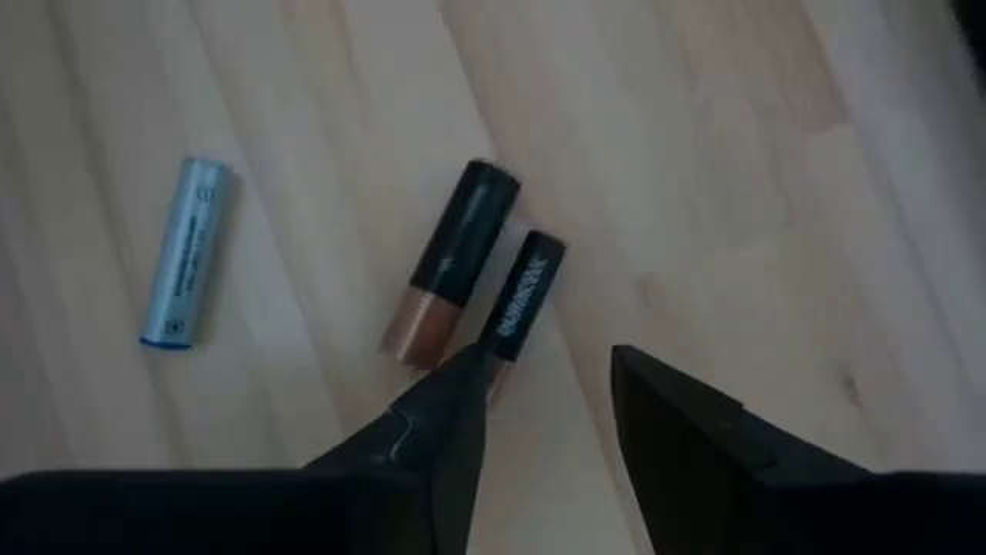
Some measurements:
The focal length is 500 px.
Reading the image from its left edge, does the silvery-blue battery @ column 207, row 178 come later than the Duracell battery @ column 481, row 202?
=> No.
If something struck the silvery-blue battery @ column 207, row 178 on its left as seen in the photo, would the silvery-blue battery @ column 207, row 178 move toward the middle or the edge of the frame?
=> The middle.
